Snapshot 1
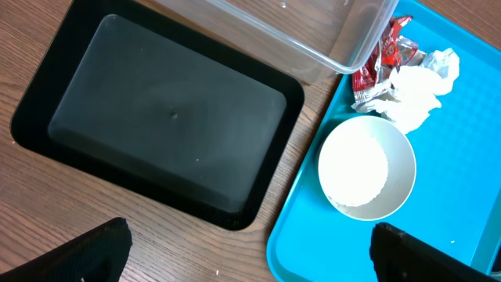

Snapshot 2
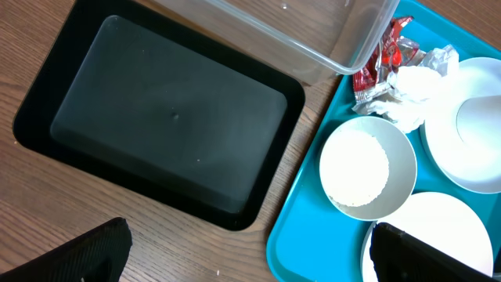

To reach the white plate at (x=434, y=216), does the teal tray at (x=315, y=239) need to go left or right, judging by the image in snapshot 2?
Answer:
right
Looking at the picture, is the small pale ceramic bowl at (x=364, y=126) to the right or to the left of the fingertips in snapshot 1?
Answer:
right
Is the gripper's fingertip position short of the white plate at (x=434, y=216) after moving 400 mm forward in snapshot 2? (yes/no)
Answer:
No
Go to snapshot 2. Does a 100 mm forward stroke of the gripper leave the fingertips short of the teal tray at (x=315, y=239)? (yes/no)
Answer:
Yes
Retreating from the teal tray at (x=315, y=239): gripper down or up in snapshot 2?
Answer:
up
